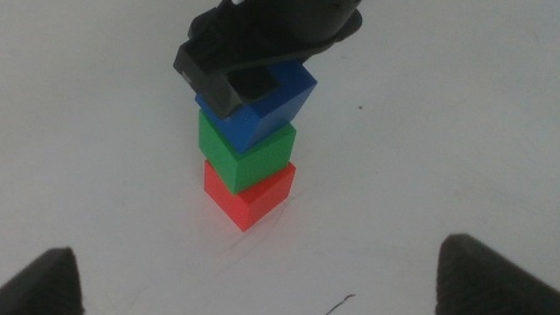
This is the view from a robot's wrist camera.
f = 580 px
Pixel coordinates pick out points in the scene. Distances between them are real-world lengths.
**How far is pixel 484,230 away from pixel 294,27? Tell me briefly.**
~28 centimetres

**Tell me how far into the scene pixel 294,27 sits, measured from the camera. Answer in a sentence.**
I'd say 29 centimetres.

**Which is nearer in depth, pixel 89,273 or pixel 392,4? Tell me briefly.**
pixel 89,273

